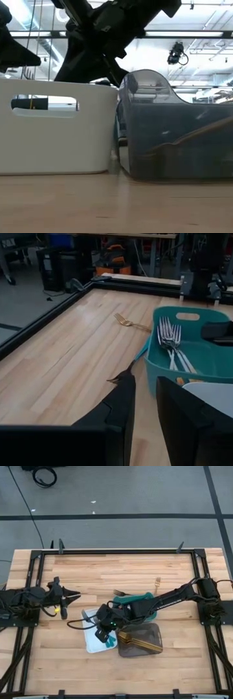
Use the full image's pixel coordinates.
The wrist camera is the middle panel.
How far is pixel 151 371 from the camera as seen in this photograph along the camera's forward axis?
12.02 inches

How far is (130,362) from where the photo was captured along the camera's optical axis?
415 mm

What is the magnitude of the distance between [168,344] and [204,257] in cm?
31.0

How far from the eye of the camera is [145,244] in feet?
10.202

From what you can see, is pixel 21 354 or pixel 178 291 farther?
pixel 178 291

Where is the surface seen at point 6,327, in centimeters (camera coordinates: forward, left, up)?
(225.7, 115.0, 23.3)

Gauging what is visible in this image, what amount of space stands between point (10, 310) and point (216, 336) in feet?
9.200

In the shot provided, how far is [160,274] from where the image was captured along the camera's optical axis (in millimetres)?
3121

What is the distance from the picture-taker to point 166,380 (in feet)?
0.316

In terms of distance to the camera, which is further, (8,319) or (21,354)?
(8,319)

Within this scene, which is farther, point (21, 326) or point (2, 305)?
point (2, 305)

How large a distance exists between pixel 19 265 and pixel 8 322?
245.0 centimetres

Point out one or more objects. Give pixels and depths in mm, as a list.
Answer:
- teal tray [205, 356]: 418 mm

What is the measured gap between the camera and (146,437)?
28.3 centimetres

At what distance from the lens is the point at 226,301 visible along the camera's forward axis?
62.1 centimetres

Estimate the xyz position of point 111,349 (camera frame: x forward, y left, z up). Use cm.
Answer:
(45.3, 1.1, -0.1)

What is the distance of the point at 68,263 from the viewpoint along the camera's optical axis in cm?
289.7

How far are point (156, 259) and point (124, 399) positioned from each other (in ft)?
10.051
